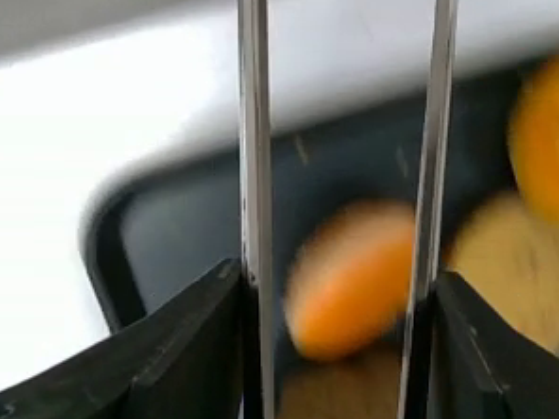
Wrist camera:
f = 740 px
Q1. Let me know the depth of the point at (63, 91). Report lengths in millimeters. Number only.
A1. 369

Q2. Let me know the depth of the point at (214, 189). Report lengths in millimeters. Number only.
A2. 383

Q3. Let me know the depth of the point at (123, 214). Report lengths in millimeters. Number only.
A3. 378

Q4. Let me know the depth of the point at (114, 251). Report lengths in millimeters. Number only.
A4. 378

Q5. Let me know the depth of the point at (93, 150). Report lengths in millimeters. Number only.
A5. 375

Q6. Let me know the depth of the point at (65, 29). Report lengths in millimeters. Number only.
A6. 357

